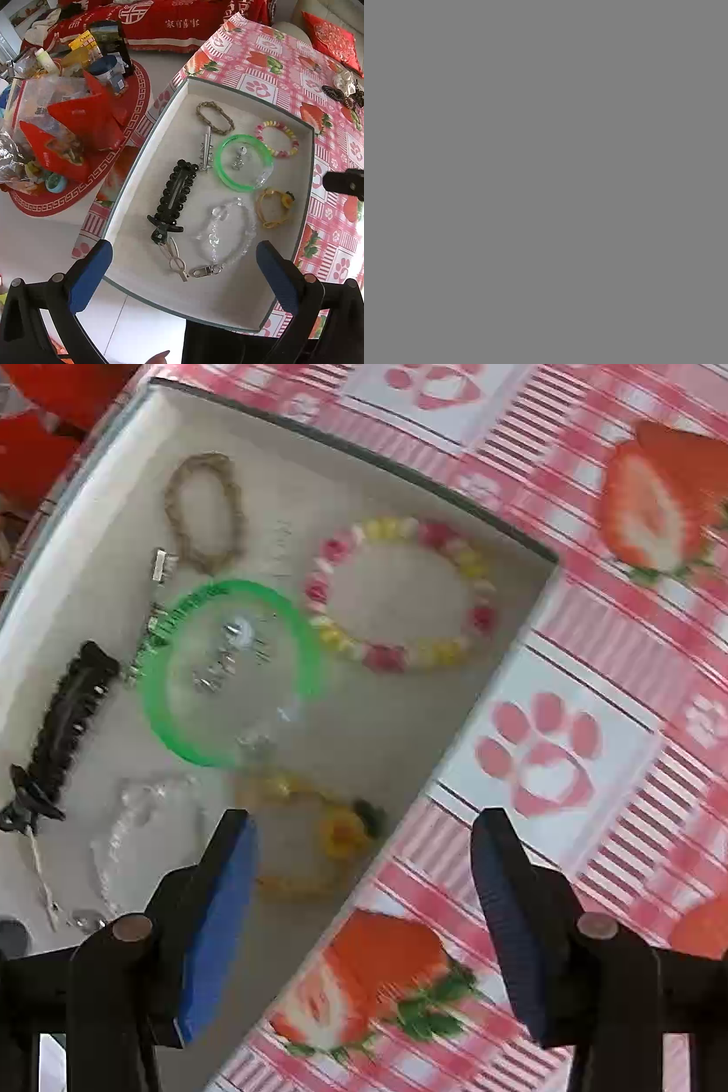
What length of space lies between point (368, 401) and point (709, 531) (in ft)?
0.539

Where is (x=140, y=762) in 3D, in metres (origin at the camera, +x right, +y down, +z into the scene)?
(-0.099, 0.017, 0.227)

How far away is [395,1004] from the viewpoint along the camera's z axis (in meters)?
0.202

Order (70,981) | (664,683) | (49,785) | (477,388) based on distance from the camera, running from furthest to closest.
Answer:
(49,785)
(477,388)
(664,683)
(70,981)

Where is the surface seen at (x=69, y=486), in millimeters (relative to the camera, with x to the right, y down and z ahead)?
(-141, -113, 212)

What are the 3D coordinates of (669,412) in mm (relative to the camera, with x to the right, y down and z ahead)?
(140, -140, 186)

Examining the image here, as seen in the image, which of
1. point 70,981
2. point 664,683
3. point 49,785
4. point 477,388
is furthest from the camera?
point 49,785

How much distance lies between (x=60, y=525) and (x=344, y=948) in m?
0.233

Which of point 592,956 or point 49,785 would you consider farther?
point 49,785

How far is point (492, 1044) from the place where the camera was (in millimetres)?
191

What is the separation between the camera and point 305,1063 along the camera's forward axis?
21.0 centimetres

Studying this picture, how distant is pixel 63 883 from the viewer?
0.774 feet

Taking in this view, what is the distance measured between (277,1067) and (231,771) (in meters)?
0.140

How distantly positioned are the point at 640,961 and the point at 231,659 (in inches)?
7.49

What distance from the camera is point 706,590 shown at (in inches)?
7.14

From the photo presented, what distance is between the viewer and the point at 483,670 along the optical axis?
0.196m

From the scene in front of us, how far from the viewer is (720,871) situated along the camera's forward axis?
174 millimetres

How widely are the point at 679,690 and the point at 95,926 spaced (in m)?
0.279

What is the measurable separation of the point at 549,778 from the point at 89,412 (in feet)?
1.543

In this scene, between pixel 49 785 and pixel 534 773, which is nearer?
pixel 534 773

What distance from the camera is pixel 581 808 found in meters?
0.190

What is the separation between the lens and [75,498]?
0.218 metres

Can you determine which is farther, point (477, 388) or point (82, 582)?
point (82, 582)
